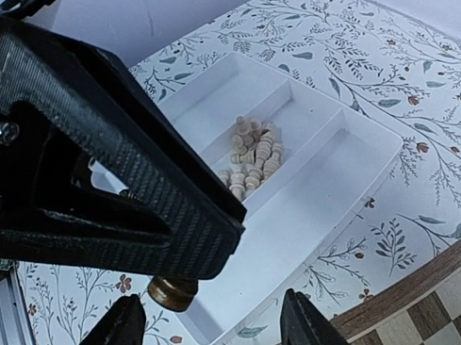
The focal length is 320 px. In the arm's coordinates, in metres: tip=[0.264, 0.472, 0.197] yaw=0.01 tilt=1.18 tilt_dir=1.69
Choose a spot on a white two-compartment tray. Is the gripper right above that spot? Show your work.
White two-compartment tray: at (339, 156)
Going straight down, the gripper lands at: (210, 309)
Offset right in the picture ≈ 0.098 m
Offset up in the picture ≈ 0.181 m
Picture right, in the arm's axes = (cos(yaw), sin(yaw)) = (cos(0.01), sin(0.01)) = (1.000, 0.010)
Picture up, in the arm's axes = (-sin(yaw), cos(yaw)) = (-0.010, 1.000)
Move = offset right * picture right + offset up * picture up = 0.098 * (1.000, 0.010) + 0.181 * (-0.010, 1.000) = (0.096, 0.182) m
Target = tip + move = (0.264, 0.472) + (0.096, 0.182) = (0.360, 0.654) m
Distance to move = sqrt(0.096^2 + 0.182^2) = 0.206 m
Lined up (within 0.02 m)? 0.206 >= 0.02, so no
